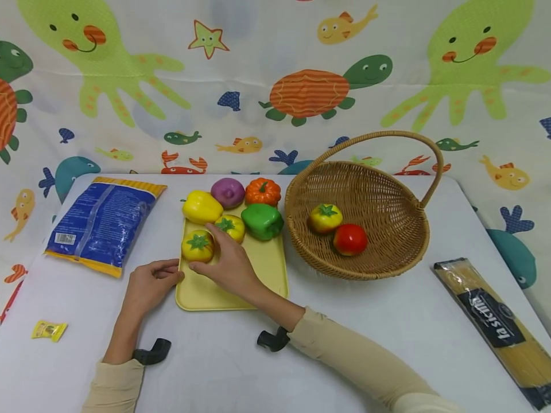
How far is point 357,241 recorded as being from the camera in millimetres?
560

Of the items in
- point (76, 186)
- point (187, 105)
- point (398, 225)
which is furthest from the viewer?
point (76, 186)

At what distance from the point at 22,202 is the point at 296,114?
0.575 meters

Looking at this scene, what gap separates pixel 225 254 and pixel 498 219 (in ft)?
2.050

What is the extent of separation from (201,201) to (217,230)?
5.09 inches

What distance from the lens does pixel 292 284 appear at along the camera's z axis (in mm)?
546

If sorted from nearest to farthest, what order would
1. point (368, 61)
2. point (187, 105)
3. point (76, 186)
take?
point (368, 61), point (187, 105), point (76, 186)

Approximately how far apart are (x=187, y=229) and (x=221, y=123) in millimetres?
272

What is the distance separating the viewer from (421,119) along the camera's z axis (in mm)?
599

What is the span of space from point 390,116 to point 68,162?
2.475ft

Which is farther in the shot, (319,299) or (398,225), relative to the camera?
(398,225)

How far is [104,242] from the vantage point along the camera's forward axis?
0.524m

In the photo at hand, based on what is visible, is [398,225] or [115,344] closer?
[115,344]

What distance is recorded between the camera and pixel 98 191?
0.572 meters

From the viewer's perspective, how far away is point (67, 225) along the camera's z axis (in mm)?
518

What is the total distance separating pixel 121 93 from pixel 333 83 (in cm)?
39.9

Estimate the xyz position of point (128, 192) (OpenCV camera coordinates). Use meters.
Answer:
(-0.334, -0.036, 0.581)

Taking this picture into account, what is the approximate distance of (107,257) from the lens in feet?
1.686

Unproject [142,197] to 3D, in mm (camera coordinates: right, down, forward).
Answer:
(-305, -23, 590)

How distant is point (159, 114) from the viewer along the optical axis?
0.536 meters

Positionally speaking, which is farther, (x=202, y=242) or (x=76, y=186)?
(x=76, y=186)

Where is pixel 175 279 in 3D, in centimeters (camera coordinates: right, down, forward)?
(-19.1, 15.5, 49.5)

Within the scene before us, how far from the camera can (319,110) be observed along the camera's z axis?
0.554 metres
